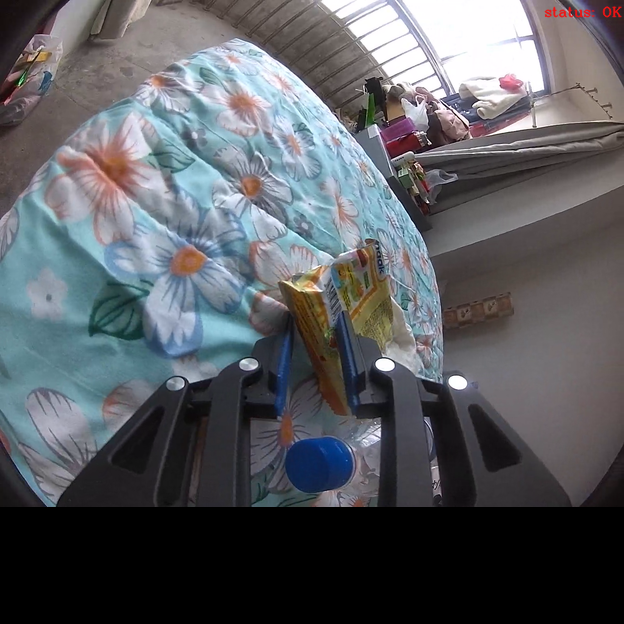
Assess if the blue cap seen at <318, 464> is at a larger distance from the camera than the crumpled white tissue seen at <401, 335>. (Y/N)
N
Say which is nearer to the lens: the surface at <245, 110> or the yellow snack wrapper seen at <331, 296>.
yellow snack wrapper seen at <331, 296>
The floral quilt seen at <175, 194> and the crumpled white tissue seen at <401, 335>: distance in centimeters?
23.7
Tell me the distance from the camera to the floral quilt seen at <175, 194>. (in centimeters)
10.2
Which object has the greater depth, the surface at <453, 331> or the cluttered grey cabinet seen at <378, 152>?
surface at <453, 331>
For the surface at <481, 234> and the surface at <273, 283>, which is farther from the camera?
surface at <481, 234>
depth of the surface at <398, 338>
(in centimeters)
23.1
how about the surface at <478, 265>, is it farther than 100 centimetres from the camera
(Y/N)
Y
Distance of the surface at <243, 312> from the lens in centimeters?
11.5
